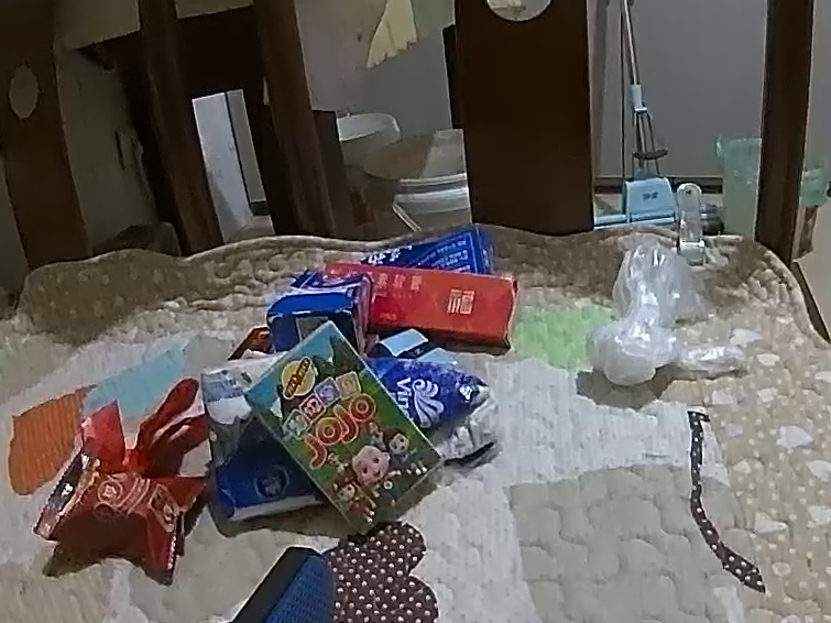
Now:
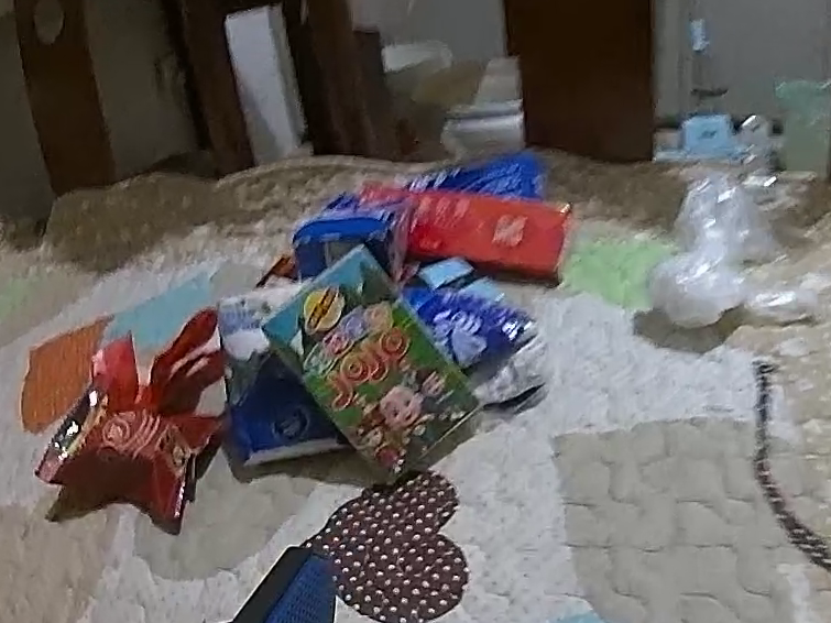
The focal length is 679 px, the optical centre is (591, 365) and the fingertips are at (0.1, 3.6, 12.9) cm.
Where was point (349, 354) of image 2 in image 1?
[323, 418]
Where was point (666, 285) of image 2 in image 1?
[605, 347]
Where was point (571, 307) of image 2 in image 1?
[519, 371]
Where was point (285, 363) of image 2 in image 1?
[265, 427]
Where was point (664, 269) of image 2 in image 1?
[603, 332]
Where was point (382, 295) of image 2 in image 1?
[351, 364]
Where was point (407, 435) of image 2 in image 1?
[377, 489]
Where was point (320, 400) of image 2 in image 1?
[298, 459]
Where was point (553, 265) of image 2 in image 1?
[502, 332]
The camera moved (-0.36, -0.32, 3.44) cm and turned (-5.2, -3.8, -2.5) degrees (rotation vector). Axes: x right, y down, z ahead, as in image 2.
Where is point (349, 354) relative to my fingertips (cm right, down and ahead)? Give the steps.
In image 1: (323, 418)
Lens distortion: too large to triangulate
Depth by eye ≈ 26.5 cm
Right of the camera ≈ -9.9 cm
Down from the camera ≈ -0.5 cm
Offset = (right, down, depth) - fingertips = (-9.9, -0.5, 26.5) - (0.1, 3.6, 12.9) = (-10.0, -4.1, 13.6) cm
Between the fingers? no
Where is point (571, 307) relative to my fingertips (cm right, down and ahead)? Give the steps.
In image 1: (519, 371)
Lens distortion: small
Corrected for the turn = (519, 371) rotated by (5.2, 3.8, 2.5) degrees = (565, 307)
Disparity in x = 565 - 571 = -6 px, too small to triangulate
Depth by eye ≈ 36.9 cm
Right of the camera = (x - centre x) * depth / focal length = (571 - 591) * 36.9 / 679 = -1.1 cm
Down from the camera = (y - centre y) * depth / focal length = (307 - 365) * 36.9 / 679 = -3.2 cm
Offset = (right, down, depth) - fingertips = (-1.1, -3.2, 36.9) - (0.1, 3.6, 12.9) = (-1.2, -6.8, 24.0) cm
Between the fingers? no
